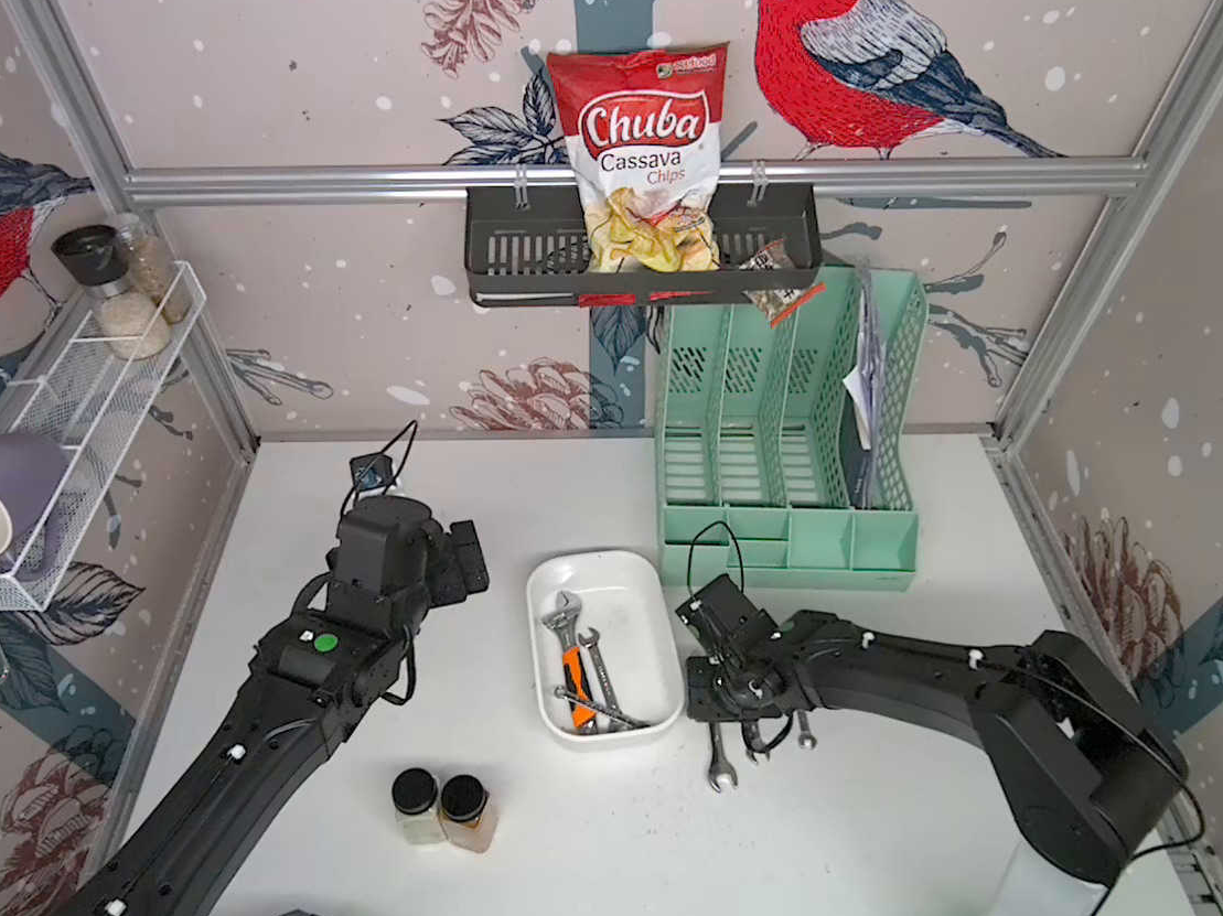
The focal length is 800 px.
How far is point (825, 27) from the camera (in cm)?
85.8
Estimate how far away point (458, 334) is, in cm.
116.4
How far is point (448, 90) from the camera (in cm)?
90.5
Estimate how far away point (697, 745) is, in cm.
91.6
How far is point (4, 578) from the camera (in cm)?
63.1
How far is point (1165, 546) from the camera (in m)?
0.990
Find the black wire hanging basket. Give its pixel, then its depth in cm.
(524, 244), 96.5 cm
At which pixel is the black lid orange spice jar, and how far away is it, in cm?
(468, 818), 77.3 cm
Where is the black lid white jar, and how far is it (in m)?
(96, 255), 0.792 m
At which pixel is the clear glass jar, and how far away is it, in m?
(150, 263), 0.864 m
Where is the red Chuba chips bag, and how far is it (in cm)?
(641, 127), 81.9 cm
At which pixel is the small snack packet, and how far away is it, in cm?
(775, 303), 91.5 cm
